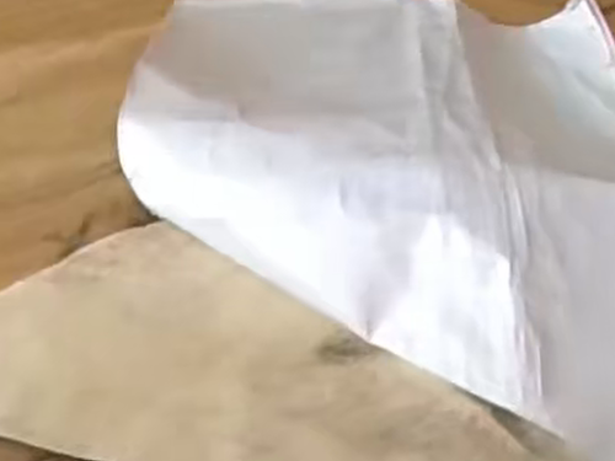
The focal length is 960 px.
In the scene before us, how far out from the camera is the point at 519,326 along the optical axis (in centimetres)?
43.5

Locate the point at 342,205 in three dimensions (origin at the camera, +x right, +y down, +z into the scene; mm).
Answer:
(17, -12, 461)

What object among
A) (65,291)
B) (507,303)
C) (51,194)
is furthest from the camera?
(51,194)

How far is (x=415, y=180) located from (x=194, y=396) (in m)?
0.145

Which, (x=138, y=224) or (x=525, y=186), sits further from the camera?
(x=138, y=224)

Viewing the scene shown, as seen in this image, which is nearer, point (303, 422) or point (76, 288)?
point (303, 422)

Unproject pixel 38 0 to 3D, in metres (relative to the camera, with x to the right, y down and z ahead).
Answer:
(-0.175, -0.151, 0.640)

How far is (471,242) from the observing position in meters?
0.442

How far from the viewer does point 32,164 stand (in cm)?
55.4

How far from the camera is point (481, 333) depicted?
1.438 ft

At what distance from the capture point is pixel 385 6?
56.0 centimetres

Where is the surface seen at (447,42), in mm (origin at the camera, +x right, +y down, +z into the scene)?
(78, -104, 527)

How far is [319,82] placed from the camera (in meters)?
0.503

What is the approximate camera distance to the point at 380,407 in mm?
444

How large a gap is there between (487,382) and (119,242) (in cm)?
20.1

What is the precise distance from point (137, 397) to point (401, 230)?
0.145m

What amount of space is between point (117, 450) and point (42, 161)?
194 mm

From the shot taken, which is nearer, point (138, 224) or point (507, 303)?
point (507, 303)

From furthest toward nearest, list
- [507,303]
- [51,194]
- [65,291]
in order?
[51,194]
[65,291]
[507,303]

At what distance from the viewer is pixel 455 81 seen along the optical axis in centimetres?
50.2

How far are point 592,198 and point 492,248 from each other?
57 mm

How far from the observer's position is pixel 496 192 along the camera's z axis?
45.0cm

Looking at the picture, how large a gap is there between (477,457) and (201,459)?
0.124m
